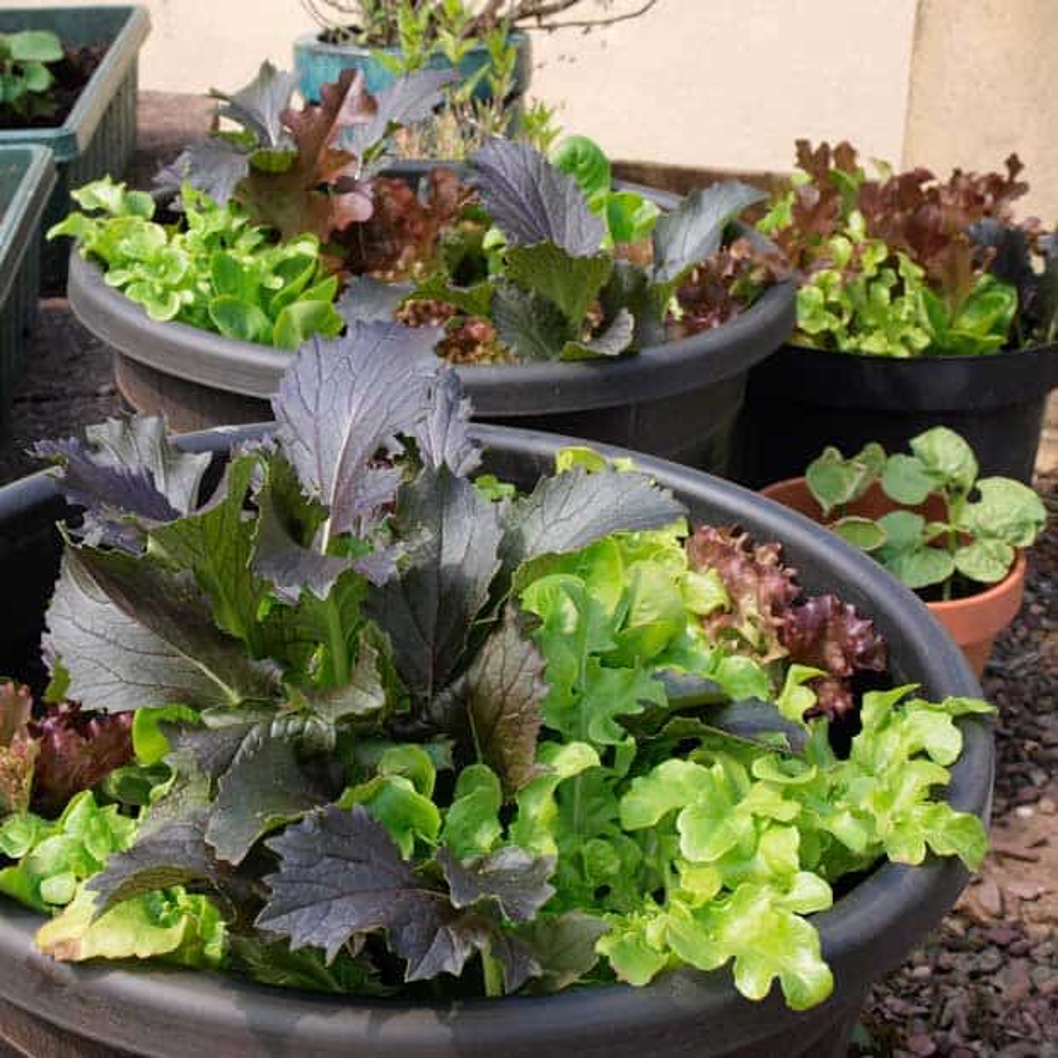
- Quick question, how long is the terracotta pot at pixel <953, 615> in metres? Leave out the unit.
= 0.17
- What would the blue glazed pot at pixel <379, 77> measure tip to tip in metres? Leave out the unit.
= 0.26
- Quick question, how long is the black plastic tub at pixel <524, 393> in metres? Leave out the unit.
= 0.41
- Depth-wise, the black plastic tub at pixel <524, 393> or the blue glazed pot at pixel <379, 77>: which comes first?
= black plastic tub
- So how far away from us is the curly red leaf lettuce at pixel <785, 616> in this picture in metres? Leave out the unit.
= 1.20
- Where along the depth axis is the terracotta pot at pixel <953, 615>, counting from the camera in metres? Leave out the unit.
= 1.49
